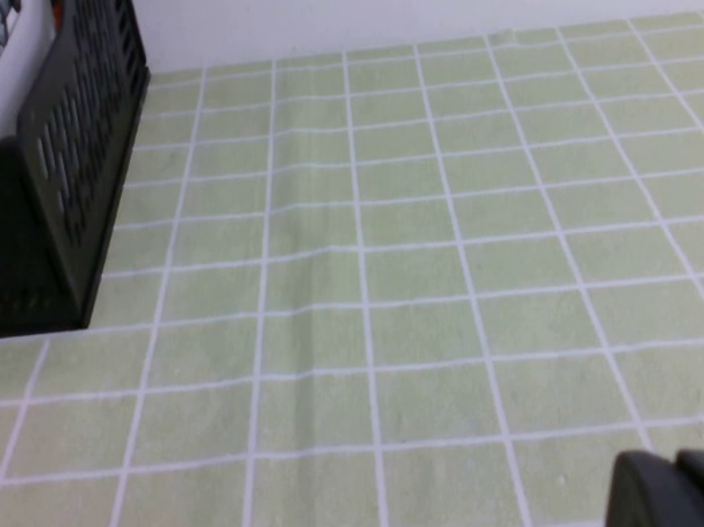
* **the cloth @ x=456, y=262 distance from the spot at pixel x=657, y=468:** 27.8 cm
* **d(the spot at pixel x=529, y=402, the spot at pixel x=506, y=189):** 14.2 cm
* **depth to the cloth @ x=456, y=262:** 38.1 cm
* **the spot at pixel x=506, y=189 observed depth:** 42.2 cm
